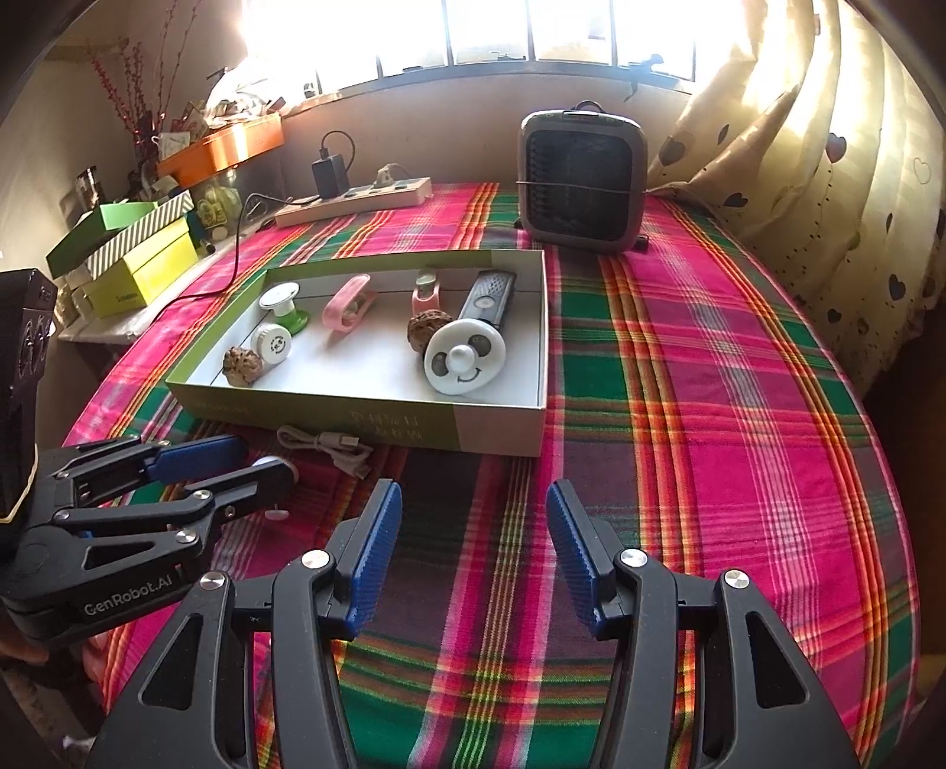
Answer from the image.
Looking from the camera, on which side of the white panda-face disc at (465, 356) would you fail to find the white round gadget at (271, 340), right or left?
right
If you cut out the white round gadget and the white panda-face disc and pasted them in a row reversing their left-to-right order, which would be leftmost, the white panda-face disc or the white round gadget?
the white panda-face disc
